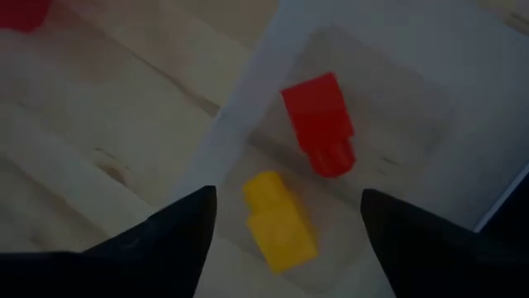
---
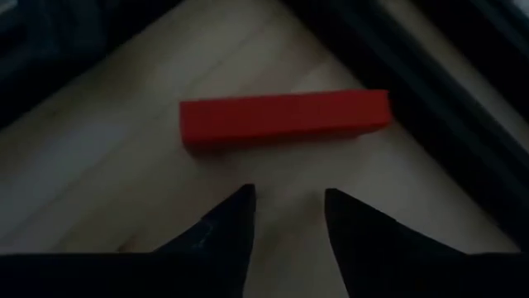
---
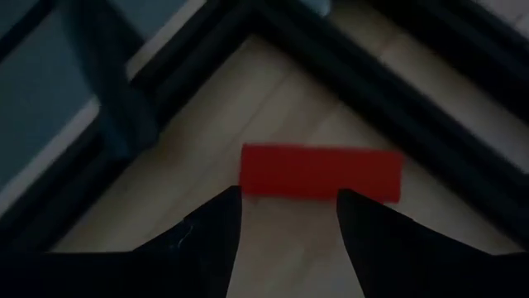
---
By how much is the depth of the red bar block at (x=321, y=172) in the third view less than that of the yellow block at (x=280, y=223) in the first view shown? 3.6 centimeters
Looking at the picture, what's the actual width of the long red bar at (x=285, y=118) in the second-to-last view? approx. 1.8 centimeters
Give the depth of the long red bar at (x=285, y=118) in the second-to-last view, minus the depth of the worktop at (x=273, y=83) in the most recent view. -4.6 centimeters
